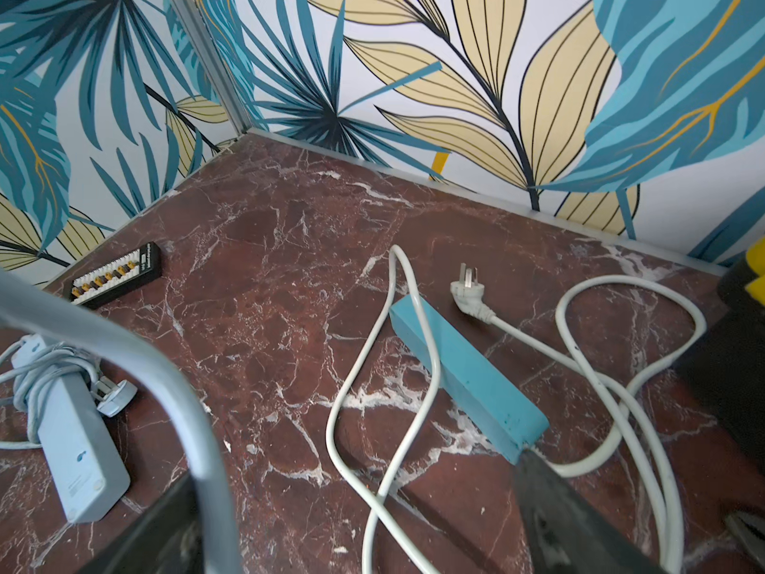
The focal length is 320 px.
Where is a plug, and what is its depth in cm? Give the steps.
Location: (467, 290)
Endpoints: (460, 271), (480, 320)
Span in the image = sqrt((480 - 460)**2 + (320 - 271)**2) = 53 px
Actual span ~ 5.5 cm
Distance = focal length * actual span / span in the image = 320 * 5.5 / 53 = 33.2 cm
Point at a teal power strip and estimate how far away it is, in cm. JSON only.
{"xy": [486, 395], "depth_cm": 25.5}
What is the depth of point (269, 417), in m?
0.332
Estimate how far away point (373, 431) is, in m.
0.304
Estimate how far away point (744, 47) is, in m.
0.248
